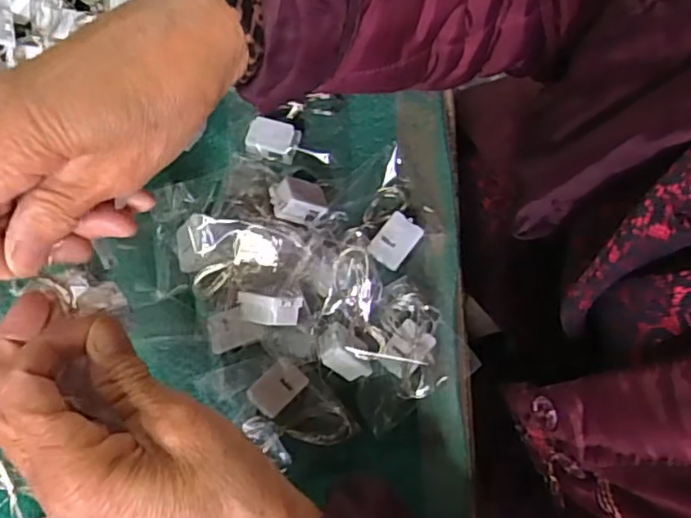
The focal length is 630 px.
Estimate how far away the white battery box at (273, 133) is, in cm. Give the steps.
Edge pixels: (247, 131), (298, 144)
Actual size ≈ 2.9 cm
Apparent size = √((298 − 247)² + (144 − 131)²) = 53 px
Distance from the camera = focal length × actual size ÷ apparent size = 630 × 2.9 ÷ 53 = 34.5 cm
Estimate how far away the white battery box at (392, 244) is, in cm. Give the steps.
Edge pixels: (411, 218), (378, 262)
Actual size ≈ 2.9 cm
Apparent size = √((411 − 378)² + (262 − 218)²) = 55 px
Distance from the camera = focal length × actual size ÷ apparent size = 630 × 2.9 ÷ 55 = 33.2 cm
